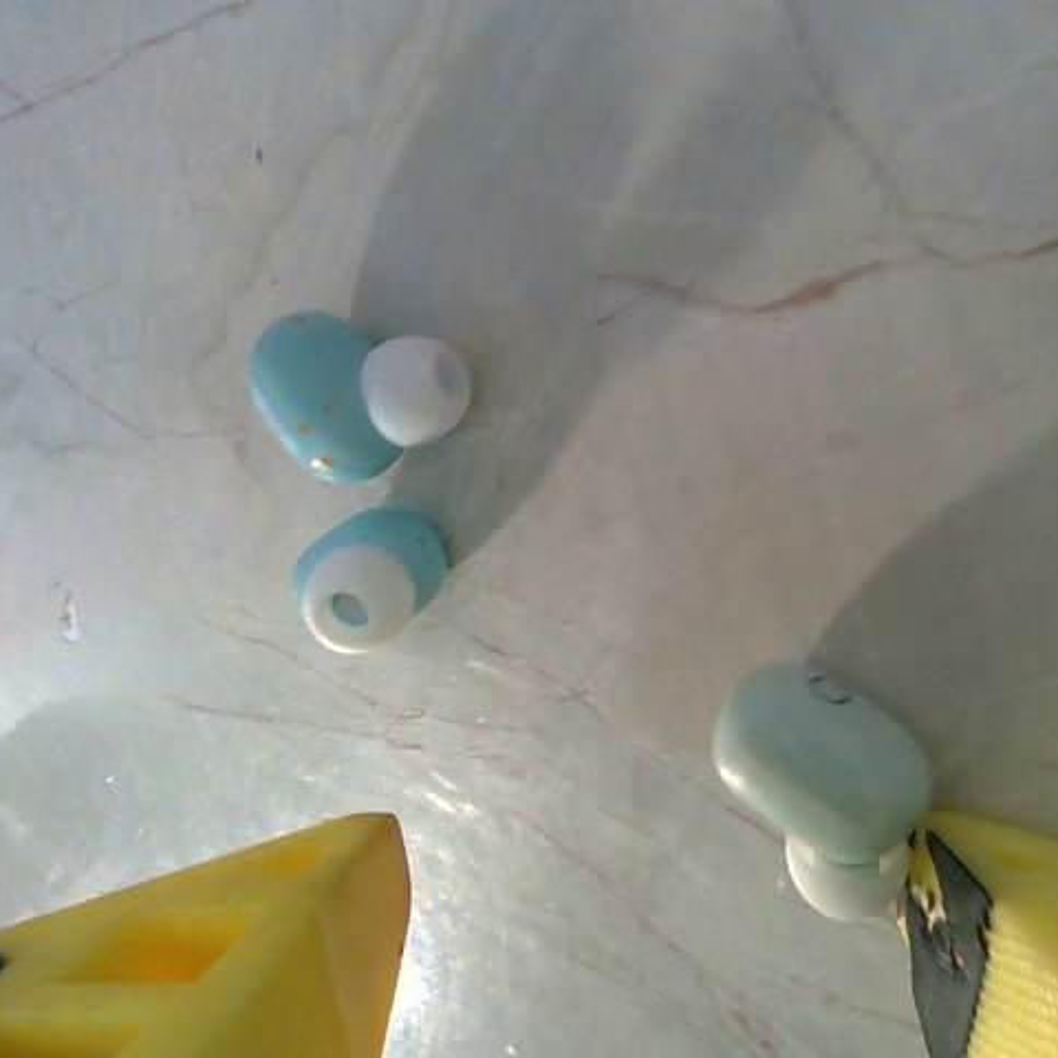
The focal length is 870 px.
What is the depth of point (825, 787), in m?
0.09
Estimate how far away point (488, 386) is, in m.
0.10
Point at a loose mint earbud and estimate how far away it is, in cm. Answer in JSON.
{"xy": [821, 765], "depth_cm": 8.5}
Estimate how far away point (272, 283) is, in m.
0.12
